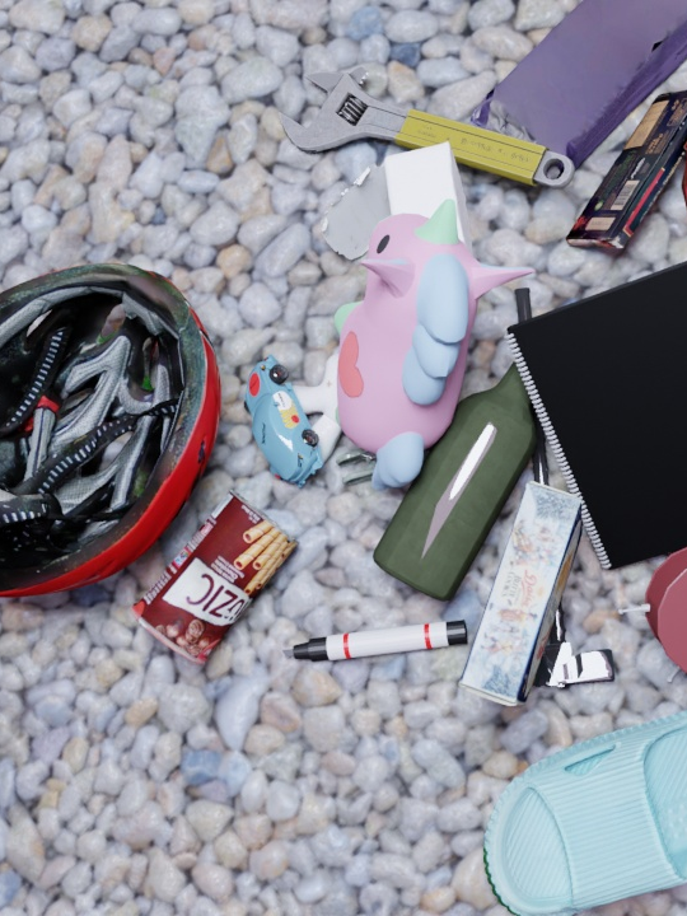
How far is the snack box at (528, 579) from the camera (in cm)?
83.0
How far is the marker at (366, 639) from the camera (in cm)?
91.2
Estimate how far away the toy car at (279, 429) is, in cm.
93.7
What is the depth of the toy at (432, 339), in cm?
83.8
